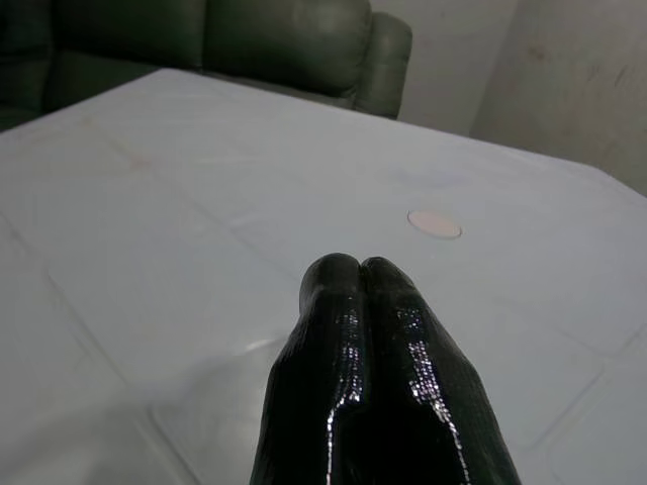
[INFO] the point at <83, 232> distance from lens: 23 cm
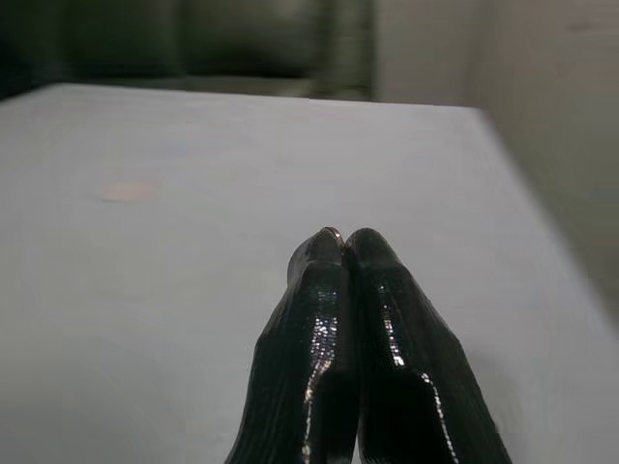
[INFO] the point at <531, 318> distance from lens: 22 cm
